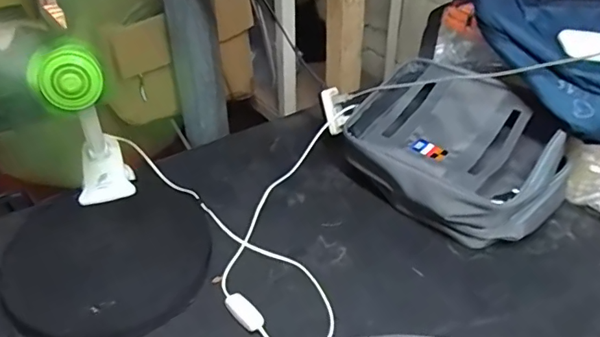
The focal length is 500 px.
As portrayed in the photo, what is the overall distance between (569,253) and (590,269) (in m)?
0.03

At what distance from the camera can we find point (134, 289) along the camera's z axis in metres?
0.63

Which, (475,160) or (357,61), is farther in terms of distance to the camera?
(357,61)

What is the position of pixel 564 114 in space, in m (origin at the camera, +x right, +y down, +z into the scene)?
(0.351, -0.072, 0.692)

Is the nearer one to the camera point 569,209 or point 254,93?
point 569,209

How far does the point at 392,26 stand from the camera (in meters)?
1.58

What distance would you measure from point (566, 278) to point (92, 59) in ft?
2.20

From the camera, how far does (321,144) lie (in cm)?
89.9

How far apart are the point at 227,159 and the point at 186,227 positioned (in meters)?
0.20

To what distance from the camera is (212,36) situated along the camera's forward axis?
112.5 centimetres

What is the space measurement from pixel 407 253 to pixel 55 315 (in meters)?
0.46

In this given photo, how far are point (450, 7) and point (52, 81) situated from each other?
2.202ft

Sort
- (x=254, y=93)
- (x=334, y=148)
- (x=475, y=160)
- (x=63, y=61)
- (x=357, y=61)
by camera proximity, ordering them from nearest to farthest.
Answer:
(x=63, y=61), (x=475, y=160), (x=334, y=148), (x=357, y=61), (x=254, y=93)

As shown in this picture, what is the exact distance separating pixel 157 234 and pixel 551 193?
564 millimetres

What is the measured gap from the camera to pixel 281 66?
4.977 ft

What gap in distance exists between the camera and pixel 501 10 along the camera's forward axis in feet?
2.46

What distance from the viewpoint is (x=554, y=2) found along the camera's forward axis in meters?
0.76

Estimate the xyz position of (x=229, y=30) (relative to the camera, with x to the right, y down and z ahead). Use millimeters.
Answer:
(-194, -378, 1347)

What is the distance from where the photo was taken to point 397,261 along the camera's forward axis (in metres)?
0.70

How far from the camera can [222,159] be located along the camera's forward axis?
2.906 ft

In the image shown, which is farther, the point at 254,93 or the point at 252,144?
the point at 254,93

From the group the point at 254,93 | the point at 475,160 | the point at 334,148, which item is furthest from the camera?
the point at 254,93

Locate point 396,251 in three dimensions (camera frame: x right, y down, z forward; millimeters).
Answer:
(134, 116, 710)
